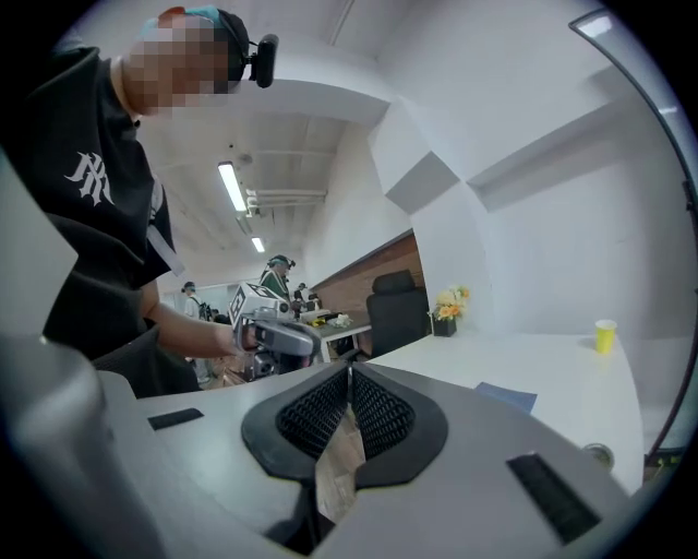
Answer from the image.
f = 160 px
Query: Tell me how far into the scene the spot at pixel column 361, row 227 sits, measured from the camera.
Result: 5.7 feet
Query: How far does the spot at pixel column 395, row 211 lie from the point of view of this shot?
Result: 4.0 feet
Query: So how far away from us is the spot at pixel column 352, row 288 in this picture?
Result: 8.3 feet
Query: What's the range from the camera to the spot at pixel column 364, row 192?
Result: 5.1 feet
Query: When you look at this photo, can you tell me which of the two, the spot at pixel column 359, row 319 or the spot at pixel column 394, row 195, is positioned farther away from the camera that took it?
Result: The spot at pixel column 359, row 319
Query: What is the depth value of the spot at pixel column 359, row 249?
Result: 6.0 feet
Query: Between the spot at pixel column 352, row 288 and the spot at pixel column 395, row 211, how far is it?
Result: 5.0 feet
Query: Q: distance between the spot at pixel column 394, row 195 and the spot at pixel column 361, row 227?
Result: 2.7 feet
